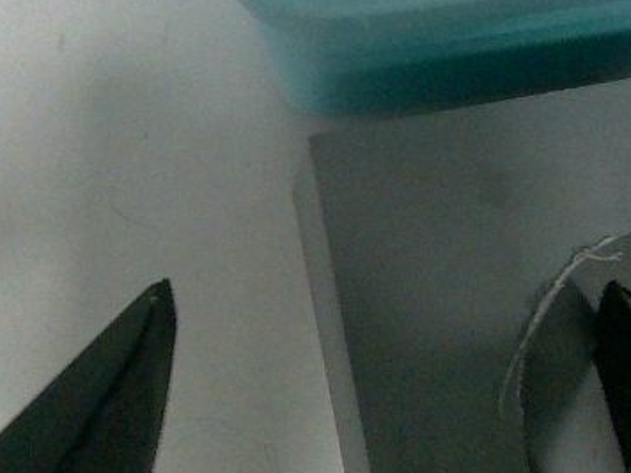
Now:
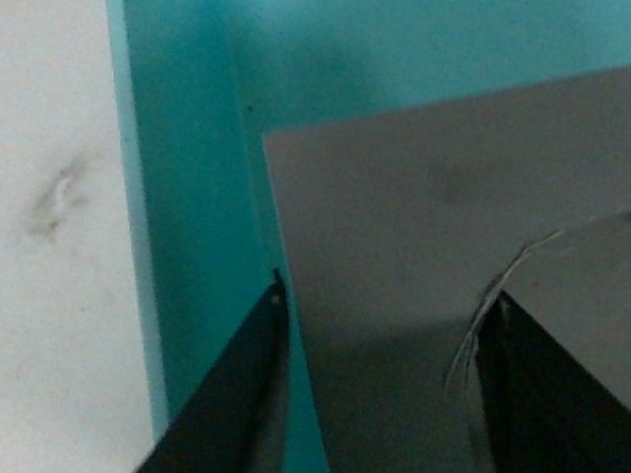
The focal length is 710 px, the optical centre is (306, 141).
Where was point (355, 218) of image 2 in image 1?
moved
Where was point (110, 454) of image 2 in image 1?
[26, 25]
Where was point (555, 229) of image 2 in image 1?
moved
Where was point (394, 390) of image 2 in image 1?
moved
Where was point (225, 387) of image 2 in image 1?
on the gripper
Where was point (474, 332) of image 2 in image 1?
on the gripper
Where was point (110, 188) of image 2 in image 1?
out of view
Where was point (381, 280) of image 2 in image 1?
moved
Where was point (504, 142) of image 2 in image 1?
moved
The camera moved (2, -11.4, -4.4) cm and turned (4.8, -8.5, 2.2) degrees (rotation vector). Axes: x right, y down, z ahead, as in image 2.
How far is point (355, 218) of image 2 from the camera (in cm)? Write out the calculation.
In image 1: it moved, so can't triangulate
Depth ≈ 9.5 cm
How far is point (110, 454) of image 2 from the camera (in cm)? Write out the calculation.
In image 1: (26, 25)
Lens distortion: small
Without the rotation = (26, 25) rotated by (-4.8, 8.5, -2.2) degrees = (141, 98)
Shift in y = 98 - 454 = -356 px
Pixels from centre = 98 - 141 = -43 px
Depth = (focal length · move down - pixels from centre · move ahead) / shift = (710 · (-11.4) - (-43) · (-4.4)) / (-356) = (-8094 - 189.2) / (-356) = -8283.2 / (-356) = 23.3 cm
